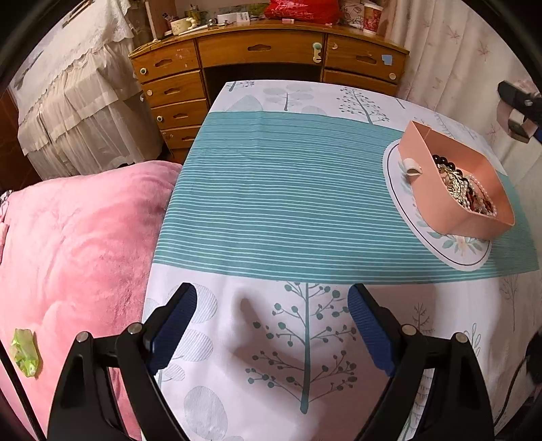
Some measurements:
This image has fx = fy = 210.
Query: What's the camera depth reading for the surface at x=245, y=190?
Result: roughly 19.7 cm
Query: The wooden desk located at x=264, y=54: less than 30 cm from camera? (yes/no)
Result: no
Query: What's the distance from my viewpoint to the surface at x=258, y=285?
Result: roughly 15.6 cm
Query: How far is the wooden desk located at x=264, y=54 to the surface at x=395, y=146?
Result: roughly 68.5 cm
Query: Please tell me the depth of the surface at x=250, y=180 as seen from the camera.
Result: roughly 20.3 cm
